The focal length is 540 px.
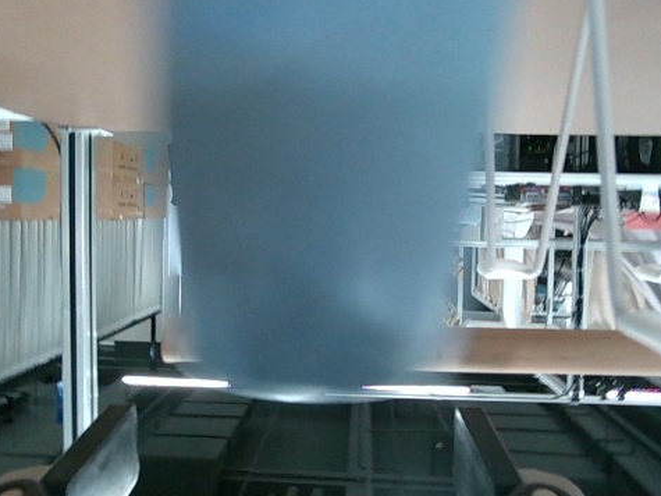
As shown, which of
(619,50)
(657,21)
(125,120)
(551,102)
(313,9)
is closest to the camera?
(313,9)

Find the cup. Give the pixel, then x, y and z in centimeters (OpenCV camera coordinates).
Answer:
[326,160], at (-0.1, -2.0, 12.4)

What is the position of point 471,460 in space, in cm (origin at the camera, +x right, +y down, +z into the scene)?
(3.4, 5.2, 13.3)

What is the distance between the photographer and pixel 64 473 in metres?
0.117

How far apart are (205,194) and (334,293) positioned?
38 millimetres

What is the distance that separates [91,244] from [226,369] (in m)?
0.810

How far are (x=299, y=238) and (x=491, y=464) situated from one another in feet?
0.218

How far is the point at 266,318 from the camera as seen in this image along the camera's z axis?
0.127 m

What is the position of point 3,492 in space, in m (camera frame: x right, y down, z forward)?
(-0.064, 0.047, 0.105)

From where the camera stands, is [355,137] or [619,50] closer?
[355,137]

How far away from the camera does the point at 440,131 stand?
5.07 inches

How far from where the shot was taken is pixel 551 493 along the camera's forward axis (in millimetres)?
106

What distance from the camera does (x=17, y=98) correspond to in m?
0.623

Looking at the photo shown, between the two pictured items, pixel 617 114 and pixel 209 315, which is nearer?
pixel 209 315

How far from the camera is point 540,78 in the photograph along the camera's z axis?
49.8 centimetres

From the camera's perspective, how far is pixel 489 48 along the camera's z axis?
0.130m

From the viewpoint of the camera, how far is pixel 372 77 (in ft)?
0.407

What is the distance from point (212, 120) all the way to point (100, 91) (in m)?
0.530
